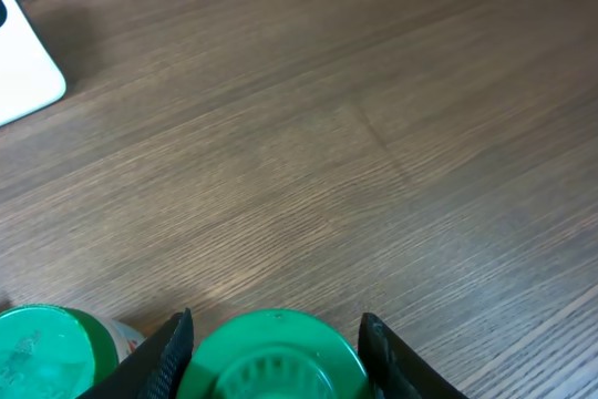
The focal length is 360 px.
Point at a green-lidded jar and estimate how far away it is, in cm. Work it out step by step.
Position in the image: (276, 355)
Endpoints: (194, 354), (356, 354)
Size in pixels = 356 − 194 = 162 px
Physical size ≈ 3.5 cm
Depth = focal length × physical size / size in pixels = 360 × 3.5 / 162 = 7.8 cm
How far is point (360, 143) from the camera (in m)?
0.299
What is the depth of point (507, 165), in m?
0.289
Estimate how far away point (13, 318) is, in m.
0.162
